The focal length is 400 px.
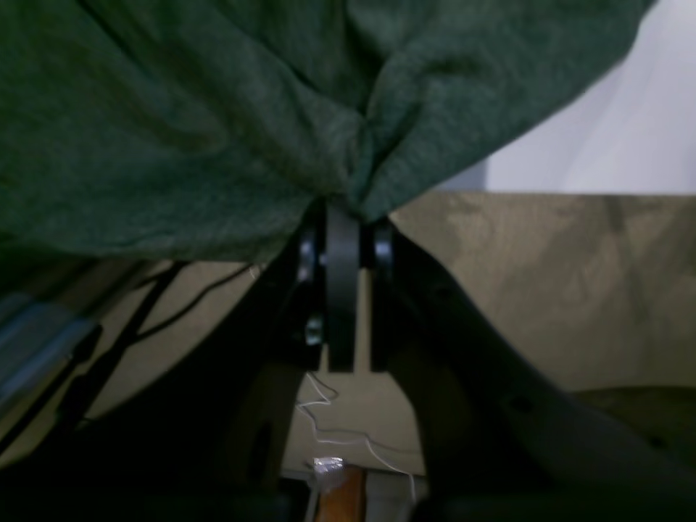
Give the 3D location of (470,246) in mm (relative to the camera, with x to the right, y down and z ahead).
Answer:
(300, -36, 970)

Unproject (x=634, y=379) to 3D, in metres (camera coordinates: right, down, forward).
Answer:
(0.816, 0.338, 1.111)

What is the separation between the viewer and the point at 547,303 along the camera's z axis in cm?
101.8

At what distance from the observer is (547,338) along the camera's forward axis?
1077mm

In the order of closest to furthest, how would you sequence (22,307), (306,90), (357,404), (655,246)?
(306,90) → (22,307) → (655,246) → (357,404)

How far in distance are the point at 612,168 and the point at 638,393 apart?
4.275ft

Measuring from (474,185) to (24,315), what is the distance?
274 mm

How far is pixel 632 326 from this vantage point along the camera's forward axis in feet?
3.333

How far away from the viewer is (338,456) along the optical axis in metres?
1.517

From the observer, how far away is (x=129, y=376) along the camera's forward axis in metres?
1.428

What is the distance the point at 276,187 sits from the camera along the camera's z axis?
0.138m

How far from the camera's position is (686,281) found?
36.50 inches

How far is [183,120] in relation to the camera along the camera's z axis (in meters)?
0.138

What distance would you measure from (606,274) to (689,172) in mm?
947

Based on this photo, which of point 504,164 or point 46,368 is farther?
point 46,368

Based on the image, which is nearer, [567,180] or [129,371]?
[567,180]

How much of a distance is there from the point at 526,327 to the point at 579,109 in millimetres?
1038

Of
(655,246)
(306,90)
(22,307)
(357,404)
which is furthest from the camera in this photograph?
(357,404)

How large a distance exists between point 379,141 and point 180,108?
7.2cm

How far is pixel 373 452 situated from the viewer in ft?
4.838

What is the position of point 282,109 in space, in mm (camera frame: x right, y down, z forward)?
(-20, -47, 125)

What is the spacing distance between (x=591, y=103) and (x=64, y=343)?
32.9 centimetres

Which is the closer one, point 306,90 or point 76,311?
point 306,90
